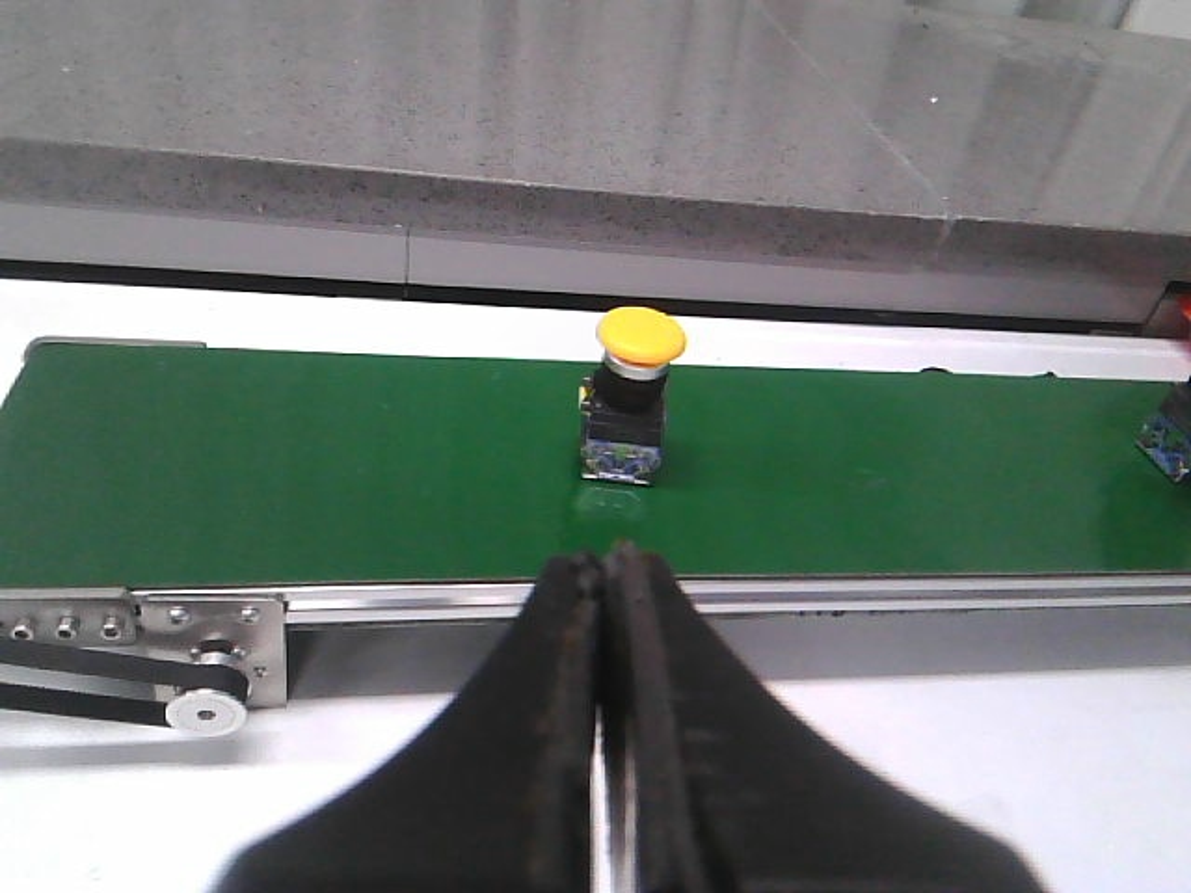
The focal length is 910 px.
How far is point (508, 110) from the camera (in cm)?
67.6
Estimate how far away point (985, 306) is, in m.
0.70
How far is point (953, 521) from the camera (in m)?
0.42
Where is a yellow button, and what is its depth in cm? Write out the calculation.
Pixel: (639, 335)
Edges: (598, 336), (683, 336)
Size in the image = 683 − 598 = 85 px
Actual size ≈ 3.7 cm
Depth = focal length × actual size / size in the image = 910 × 3.7 / 85 = 39.6 cm
